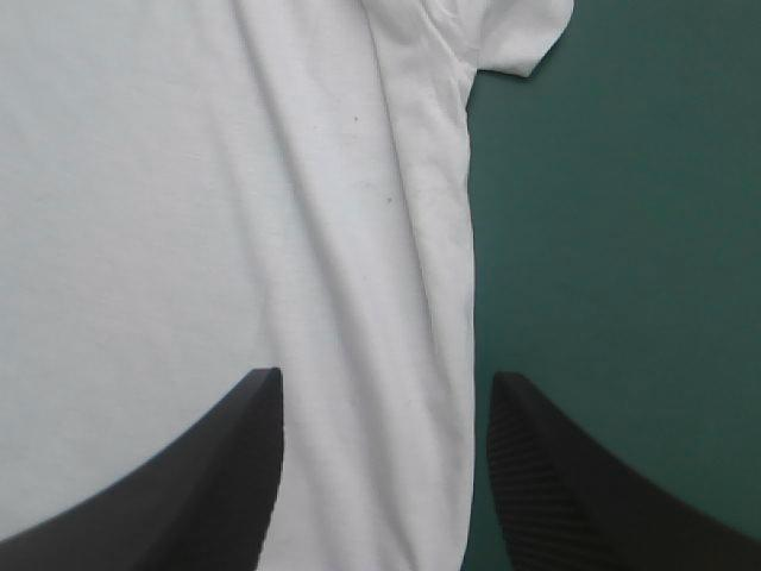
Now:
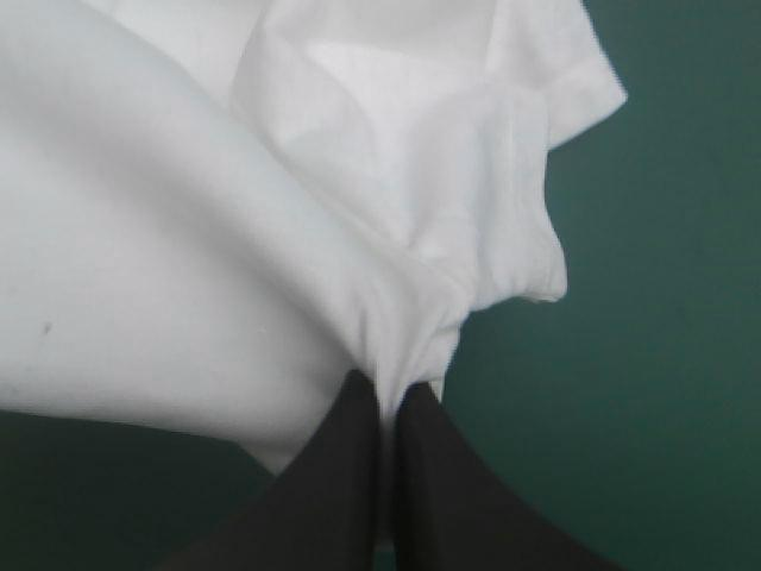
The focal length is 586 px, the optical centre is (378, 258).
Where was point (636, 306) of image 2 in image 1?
[651, 108]
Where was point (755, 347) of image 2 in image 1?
[736, 134]
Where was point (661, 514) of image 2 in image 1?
[674, 247]
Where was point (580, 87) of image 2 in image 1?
out of view
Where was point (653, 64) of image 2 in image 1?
out of view
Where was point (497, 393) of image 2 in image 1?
[556, 165]
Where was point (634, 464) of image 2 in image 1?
[653, 212]
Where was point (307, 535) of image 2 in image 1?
on the gripper
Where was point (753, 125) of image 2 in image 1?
out of view
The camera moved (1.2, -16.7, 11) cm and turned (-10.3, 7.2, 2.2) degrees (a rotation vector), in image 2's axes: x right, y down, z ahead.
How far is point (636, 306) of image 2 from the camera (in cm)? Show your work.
In image 1: (651, 108)
Lens distortion: small
With the camera's turn undone = (651, 108) rotated by (10.3, -7.2, -2.2) degrees = (572, -10)
Disparity in y = -10 - 306 = -316 px
Pixels from centre = -10 - 258 = -268 px
Depth = (focal length × move down - pixels from centre × move ahead) / disparity = (586 × (-16.7) - (-268) × 11) / (-316) = (-9786.2 - (-2948)) / (-316) = -6838.2 / (-316) = 21.6 cm
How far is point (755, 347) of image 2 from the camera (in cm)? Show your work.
In image 1: (736, 134)
Lens distortion: small
With the camera's turn undone = (736, 134) rotated by (10.3, -7.2, -2.2) degrees = (651, 18)
Disparity in y = 18 - 347 = -329 px
Pixels from centre = 18 - 258 = -240 px
Depth = (focal length × move down - pixels from centre × move ahead) / disparity = (586 × (-16.7) - (-240) × 11) / (-329) = (-9786.2 - (-2640)) / (-329) = -7146.2 / (-329) = 21.7 cm
